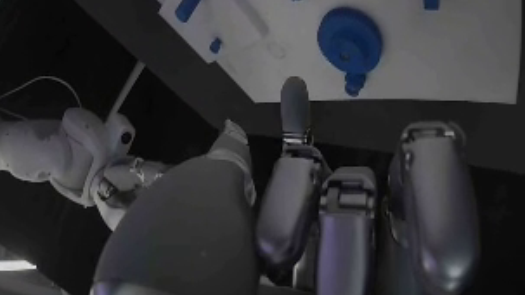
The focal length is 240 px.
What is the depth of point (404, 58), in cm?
18.5
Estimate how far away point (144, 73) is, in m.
1.556
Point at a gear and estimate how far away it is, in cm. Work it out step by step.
Position in the image: (350, 42)
Edge pixels: (326, 14), (375, 66)
Span in pixels = √((375 − 326)² + (66 − 14)²) = 71 px
True span ≈ 5.9 cm
Depth = focal length × true span / span in pixels = 240 × 5.9 / 71 = 19.9 cm
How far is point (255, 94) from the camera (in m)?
0.430
